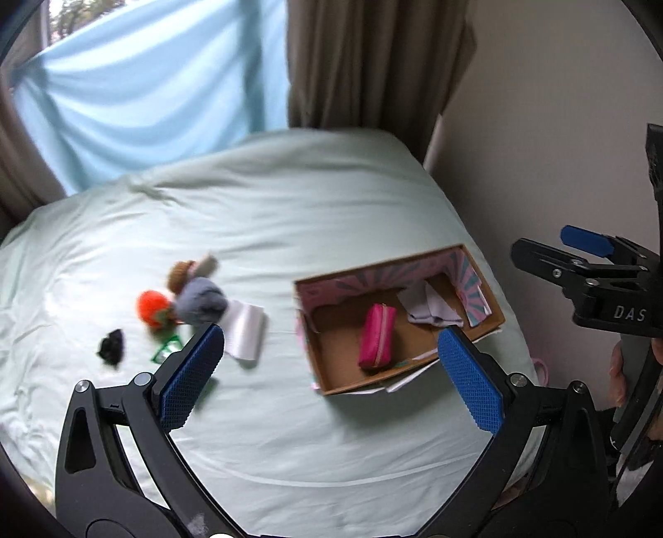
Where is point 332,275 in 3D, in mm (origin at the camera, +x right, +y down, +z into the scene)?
(0, 29, 384)

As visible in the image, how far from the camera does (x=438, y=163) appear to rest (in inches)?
33.93

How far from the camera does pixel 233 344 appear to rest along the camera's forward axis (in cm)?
39.6

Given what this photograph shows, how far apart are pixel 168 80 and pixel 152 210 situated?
0.508 metres

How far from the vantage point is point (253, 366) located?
39.2 cm

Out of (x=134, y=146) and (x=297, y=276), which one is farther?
(x=134, y=146)

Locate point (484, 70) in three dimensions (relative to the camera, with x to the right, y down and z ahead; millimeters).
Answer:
(447, -548, 503)

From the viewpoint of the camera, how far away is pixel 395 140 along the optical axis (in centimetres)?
72.9

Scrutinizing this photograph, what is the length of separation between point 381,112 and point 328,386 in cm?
88.4

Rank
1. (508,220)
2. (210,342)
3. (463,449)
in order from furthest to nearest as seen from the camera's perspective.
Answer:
1. (508,220)
2. (463,449)
3. (210,342)

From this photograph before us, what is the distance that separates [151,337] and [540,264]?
1.879 ft

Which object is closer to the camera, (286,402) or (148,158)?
(286,402)

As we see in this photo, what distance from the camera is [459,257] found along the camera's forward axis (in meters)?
0.433

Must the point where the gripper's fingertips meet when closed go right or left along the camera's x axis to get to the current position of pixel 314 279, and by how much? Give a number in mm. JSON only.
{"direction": "left", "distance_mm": 27}

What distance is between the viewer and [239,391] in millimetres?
365

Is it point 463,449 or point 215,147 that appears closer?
point 463,449

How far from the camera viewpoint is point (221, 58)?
617mm

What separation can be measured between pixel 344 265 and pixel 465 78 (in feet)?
2.339

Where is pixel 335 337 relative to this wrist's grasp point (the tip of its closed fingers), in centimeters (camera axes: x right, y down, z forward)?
(0.4, 10.5, 29.0)

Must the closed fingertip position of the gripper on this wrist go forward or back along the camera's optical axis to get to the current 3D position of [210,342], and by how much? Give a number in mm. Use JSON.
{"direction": "back", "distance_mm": 37}

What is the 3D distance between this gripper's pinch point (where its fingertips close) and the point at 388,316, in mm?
271

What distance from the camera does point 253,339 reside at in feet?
1.322

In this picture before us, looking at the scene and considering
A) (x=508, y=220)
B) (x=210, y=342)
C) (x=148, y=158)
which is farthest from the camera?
(x=148, y=158)

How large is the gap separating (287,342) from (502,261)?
2.111ft

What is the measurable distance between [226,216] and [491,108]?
784 mm

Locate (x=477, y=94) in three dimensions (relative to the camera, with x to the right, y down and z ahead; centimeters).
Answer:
(44.0, -49.2, 57.2)

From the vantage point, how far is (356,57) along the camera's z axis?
59.1cm
